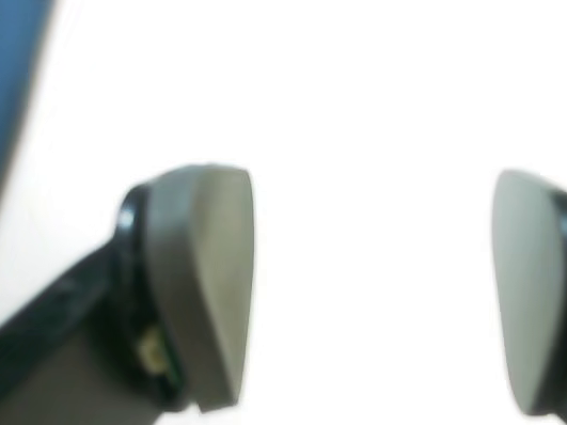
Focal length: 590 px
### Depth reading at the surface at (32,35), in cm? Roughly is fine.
25 cm.

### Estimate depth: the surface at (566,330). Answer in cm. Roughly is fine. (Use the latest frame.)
8 cm.

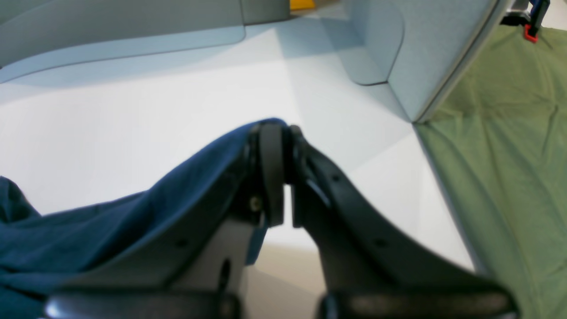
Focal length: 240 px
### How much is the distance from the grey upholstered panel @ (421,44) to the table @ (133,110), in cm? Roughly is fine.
45 cm.

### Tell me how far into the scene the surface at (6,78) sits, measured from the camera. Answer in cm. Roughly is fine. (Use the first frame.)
24 cm.

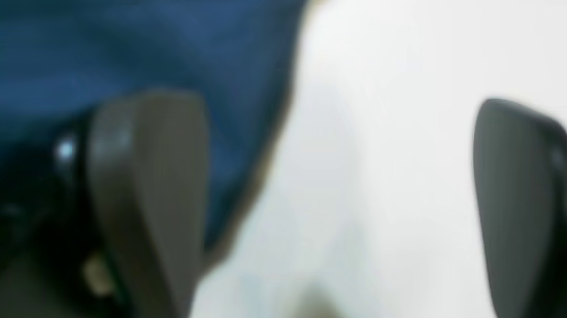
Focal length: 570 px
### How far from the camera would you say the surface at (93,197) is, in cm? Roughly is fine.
8 cm.

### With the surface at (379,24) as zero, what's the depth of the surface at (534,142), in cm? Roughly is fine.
-8 cm.

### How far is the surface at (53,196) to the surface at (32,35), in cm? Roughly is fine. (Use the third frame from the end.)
7 cm.

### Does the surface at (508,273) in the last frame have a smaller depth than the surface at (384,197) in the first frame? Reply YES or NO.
YES.

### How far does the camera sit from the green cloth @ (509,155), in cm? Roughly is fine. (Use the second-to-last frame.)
34 cm.

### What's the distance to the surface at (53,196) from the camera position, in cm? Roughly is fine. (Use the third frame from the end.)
22 cm.

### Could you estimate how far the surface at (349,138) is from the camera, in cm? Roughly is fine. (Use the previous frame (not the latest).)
37 cm.

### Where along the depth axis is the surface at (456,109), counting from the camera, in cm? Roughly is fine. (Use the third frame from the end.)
24 cm.

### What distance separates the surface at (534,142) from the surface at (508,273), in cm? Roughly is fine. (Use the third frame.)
2 cm.

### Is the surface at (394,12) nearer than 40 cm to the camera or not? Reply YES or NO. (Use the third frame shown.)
YES.

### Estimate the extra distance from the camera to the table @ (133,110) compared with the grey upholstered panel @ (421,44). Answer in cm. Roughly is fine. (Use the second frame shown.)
9 cm.

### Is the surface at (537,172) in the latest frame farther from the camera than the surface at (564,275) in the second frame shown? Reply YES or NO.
NO.

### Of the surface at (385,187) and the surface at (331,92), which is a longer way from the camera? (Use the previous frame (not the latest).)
The surface at (331,92).

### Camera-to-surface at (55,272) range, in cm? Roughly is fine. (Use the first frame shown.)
21 cm.

